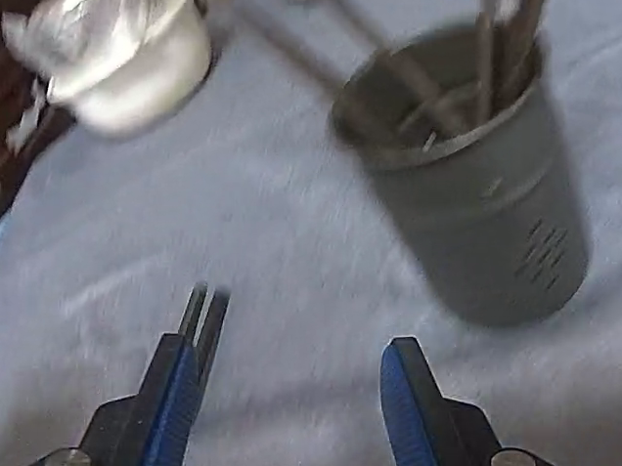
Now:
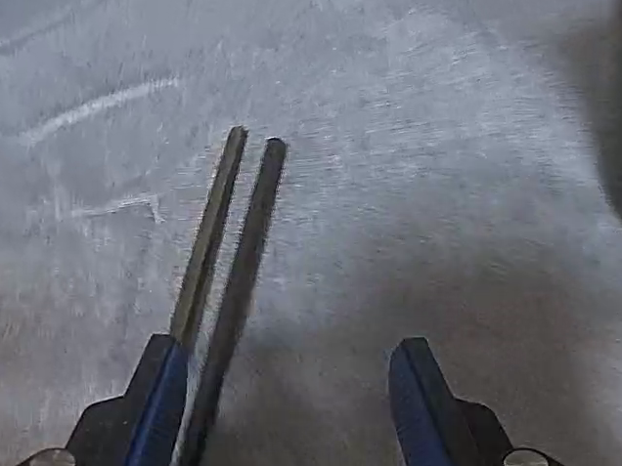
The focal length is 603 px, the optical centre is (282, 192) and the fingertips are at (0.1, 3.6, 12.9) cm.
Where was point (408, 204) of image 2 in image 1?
[302, 320]
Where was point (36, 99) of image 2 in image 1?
[71, 278]
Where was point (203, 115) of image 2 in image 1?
[181, 278]
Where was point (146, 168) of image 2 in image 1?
[143, 320]
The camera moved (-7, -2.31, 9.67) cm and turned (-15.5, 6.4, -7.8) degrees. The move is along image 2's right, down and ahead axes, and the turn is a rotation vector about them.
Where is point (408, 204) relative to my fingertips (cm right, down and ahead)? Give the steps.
Same point in image 1: (302, 320)
Lens distortion: small
With the camera's turn undone = (302, 320) rotated by (15.5, -6.4, 7.8) degrees = (228, 152)
Disparity in x = 228 - 408 = -180 px
Pixels from centre = 228 - 282 = -54 px
Depth = (focal length · move right - pixels from centre · move ahead) / disparity = (603 · (-7) - (-54) · 9.67) / (-180) = (-4221 - (-522.18)) / (-180) = -3698.82 / (-180) = 20.5 cm
Right of the camera = (x - centre x) · depth / focal length = (408 - 282) · 20.5 / 603 = 4.3 cm
Down from the camera = (y - centre y) · depth / focal length = (204 - 192) · 20.5 / 603 = 0.4 cm
Offset = (right, down, depth) - fingertips = (4.3, 0.4, 20.5) - (0.1, 3.6, 12.9) = (4.2, -3.2, 7.6) cm
Between the fingers? no
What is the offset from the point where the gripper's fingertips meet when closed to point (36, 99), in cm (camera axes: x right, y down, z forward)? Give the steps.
Same point in image 1: (71, 278)
Lens distortion: large, but it has little effect on this depth
With the camera's turn undone = (71, 278) rotated by (15.5, -6.4, 7.8) degrees = (-8, 78)
Disparity in x = -8 - 36 = -44 px
Pixels from centre = -8 - 282 = -290 px
Depth = (focal length · move right - pixels from centre · move ahead) / disparity = (603 · (-7) - (-290) · 9.67) / (-44) = (-4221 - (-2804.3)) / (-44) = -1416.7 / (-44) = 32.2 cm
Right of the camera ≈ -14.1 cm
Down from the camera ≈ -5.4 cm
Offset = (right, down, depth) - fingertips = (-14.1, -5.4, 32.2) - (0.1, 3.6, 12.9) = (-14.2, -9.0, 19.3) cm
Between the fingers? no
